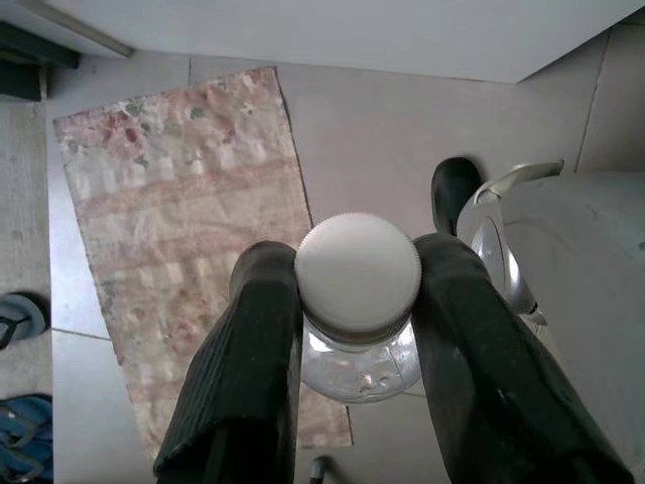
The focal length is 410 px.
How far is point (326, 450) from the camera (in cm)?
73.1
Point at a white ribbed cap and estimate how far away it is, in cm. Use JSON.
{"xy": [357, 262], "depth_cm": 8.3}
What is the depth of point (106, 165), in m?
0.700
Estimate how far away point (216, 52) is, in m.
0.618
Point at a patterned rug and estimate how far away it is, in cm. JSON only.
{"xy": [184, 175], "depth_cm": 68.2}
